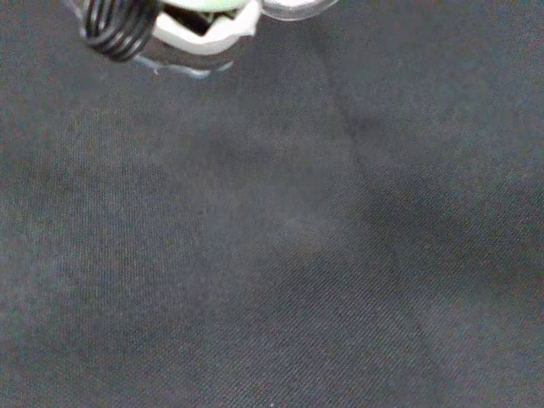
If I'm looking through this camera, how far away is the spot at pixel (437, 189)? (in mm) A rough figure will do. Format: JSON
Answer:
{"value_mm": 168}
Camera-to-spot at pixel (508, 158) range? (in mm) A rough figure will do. Format: JSON
Answer:
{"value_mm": 180}
the spot at pixel (504, 68) further than 80 millimeters from cam
Format: JSON
Answer:
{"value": true}
